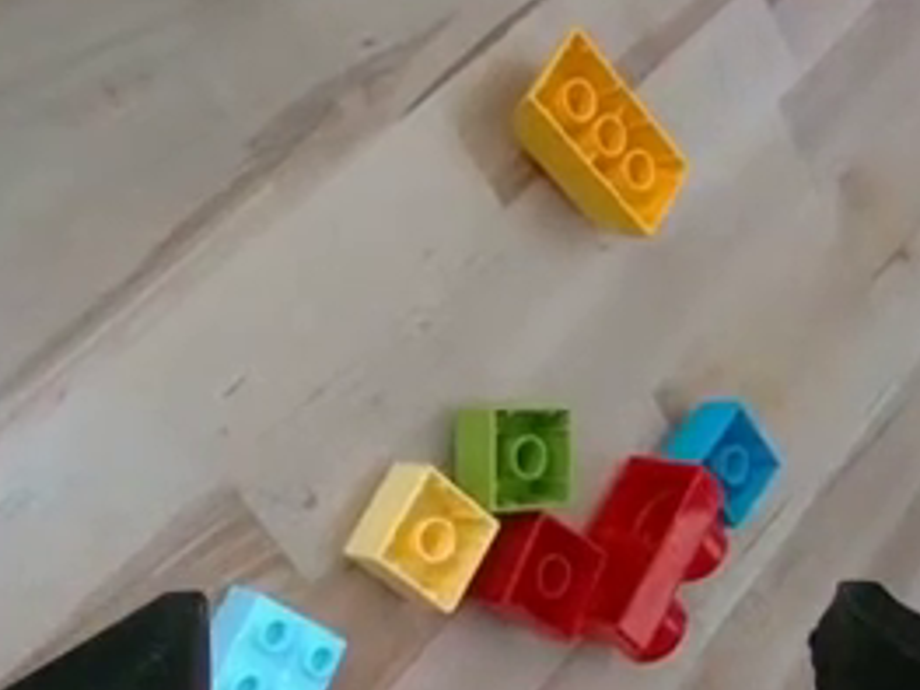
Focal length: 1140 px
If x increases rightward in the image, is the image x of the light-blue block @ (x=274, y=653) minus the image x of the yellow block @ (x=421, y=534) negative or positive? Negative
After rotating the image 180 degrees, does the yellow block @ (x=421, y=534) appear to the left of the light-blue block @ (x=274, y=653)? Yes
